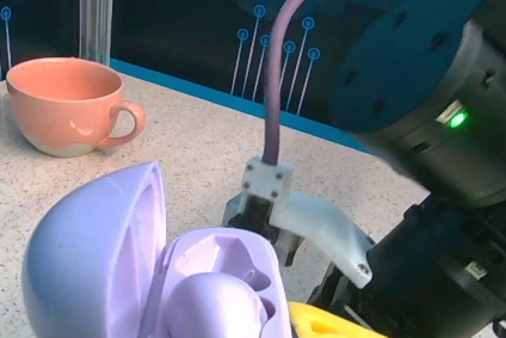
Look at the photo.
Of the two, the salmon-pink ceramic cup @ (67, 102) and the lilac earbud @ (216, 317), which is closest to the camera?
the lilac earbud

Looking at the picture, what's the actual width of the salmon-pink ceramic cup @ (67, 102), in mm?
111 mm

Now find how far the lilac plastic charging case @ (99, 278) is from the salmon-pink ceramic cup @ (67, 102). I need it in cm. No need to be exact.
41 cm

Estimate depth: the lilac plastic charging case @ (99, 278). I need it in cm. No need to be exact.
5 cm

